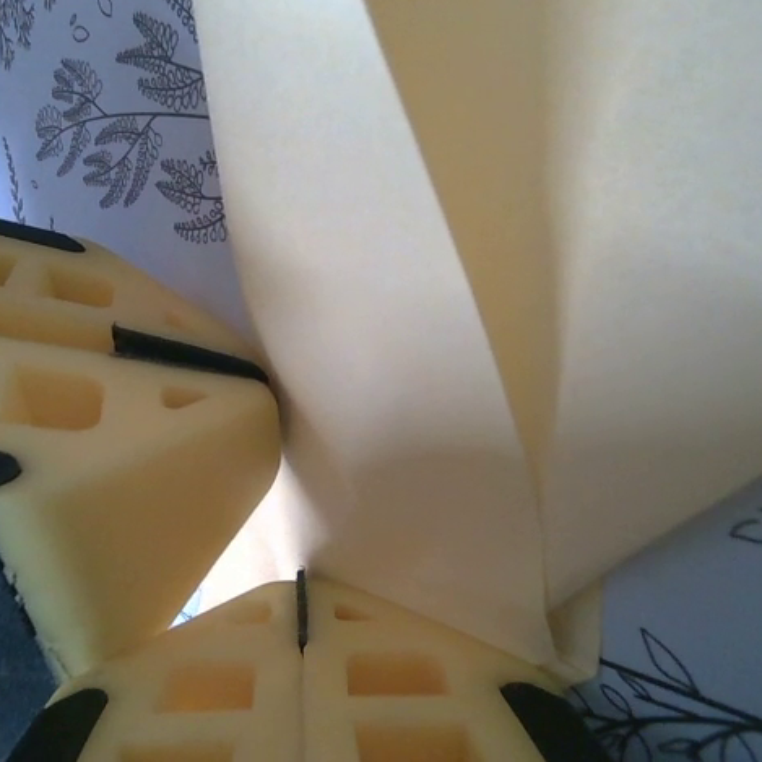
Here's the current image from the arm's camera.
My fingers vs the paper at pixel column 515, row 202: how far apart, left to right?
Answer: Right 18 mm.
